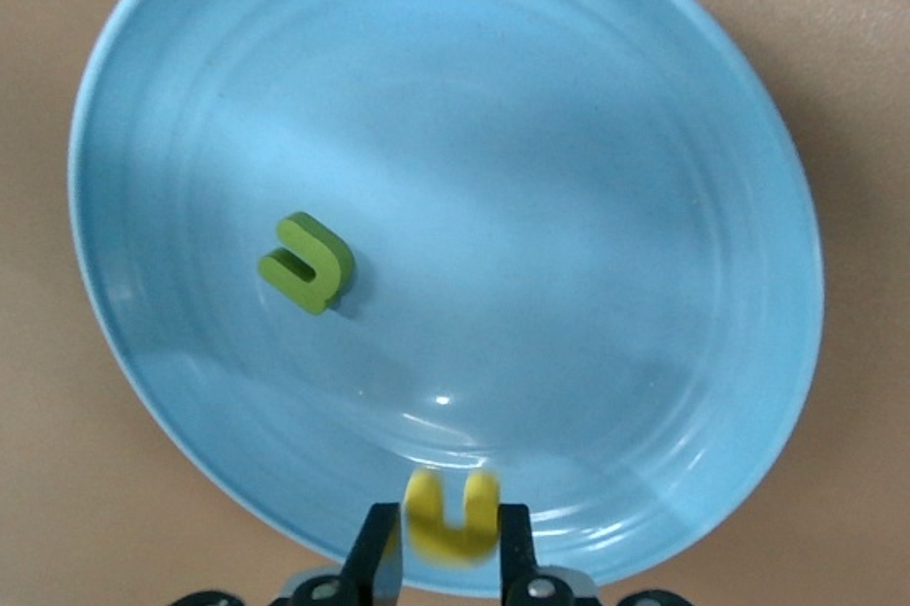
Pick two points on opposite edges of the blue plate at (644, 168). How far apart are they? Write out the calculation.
Real size ≈ 18.9 cm
Edge pixels: (76, 245), (820, 245)
Apparent size = 820 - 76 = 744 px
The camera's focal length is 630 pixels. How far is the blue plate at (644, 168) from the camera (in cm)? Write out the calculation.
Depth = focal length × real size / apparent size = 630 × 18.9 / 744 = 16.0 cm
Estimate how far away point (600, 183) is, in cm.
15.4
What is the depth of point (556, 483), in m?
0.196
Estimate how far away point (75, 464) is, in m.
0.258
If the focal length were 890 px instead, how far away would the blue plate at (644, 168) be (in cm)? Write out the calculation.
Depth = focal length × real size / apparent size = 890 × 18.9 / 744 = 22.6 cm
